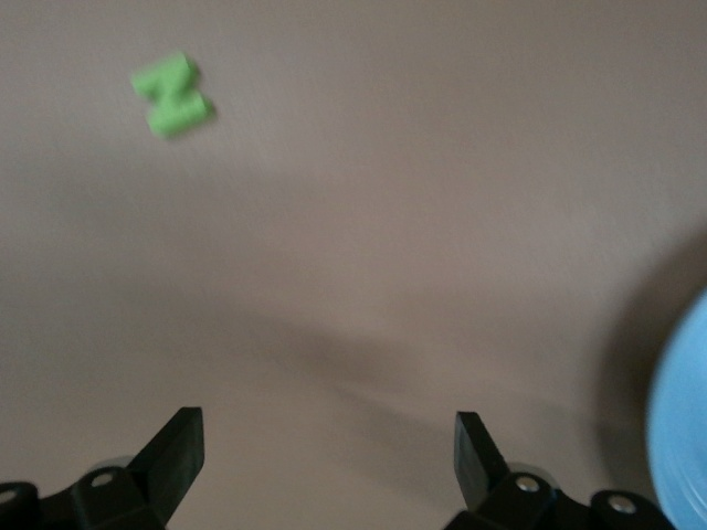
- teleop check: sideways distance from claw to the blue plate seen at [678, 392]? I need it in cm. Tell me briefly.
- 15.6 cm to the right, more or less.
- How far in the gripper's pointing direction does the blue plate lie beyond the fingertips? I need it in cm. Tell me briefly.
- 2.8 cm.
